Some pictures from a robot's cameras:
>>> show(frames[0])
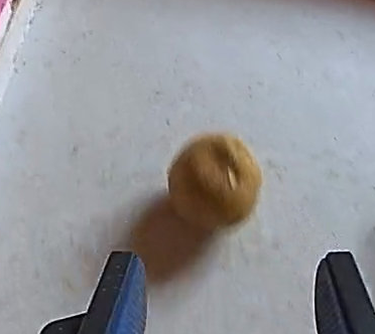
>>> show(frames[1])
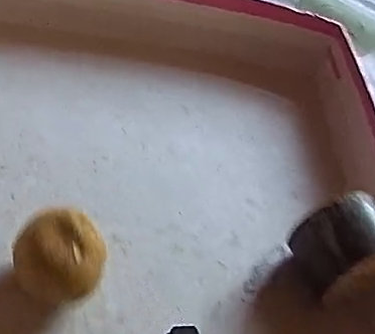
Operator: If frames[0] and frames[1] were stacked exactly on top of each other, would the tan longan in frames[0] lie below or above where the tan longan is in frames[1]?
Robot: above
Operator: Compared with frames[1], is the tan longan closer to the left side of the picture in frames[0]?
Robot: no
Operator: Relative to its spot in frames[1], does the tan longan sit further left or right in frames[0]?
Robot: right
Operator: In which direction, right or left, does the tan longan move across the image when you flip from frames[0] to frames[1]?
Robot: left
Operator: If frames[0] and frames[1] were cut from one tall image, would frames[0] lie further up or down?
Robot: down
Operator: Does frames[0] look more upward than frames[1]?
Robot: no
